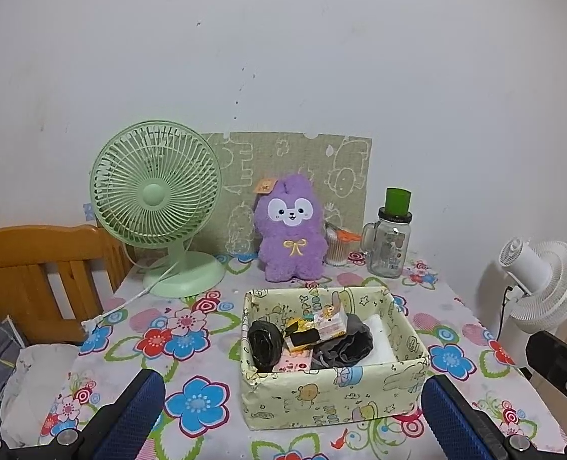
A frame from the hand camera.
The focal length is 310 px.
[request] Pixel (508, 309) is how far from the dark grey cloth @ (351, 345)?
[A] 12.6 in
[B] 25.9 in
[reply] B
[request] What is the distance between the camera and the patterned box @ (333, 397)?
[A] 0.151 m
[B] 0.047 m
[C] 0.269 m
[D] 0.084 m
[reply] C
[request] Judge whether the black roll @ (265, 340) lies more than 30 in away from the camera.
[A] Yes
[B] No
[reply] B
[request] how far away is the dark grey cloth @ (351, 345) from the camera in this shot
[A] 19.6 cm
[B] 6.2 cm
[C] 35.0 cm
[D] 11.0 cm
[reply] C
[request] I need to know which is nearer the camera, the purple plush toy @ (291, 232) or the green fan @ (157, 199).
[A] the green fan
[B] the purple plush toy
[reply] A
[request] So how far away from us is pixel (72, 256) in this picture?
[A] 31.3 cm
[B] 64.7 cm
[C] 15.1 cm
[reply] B
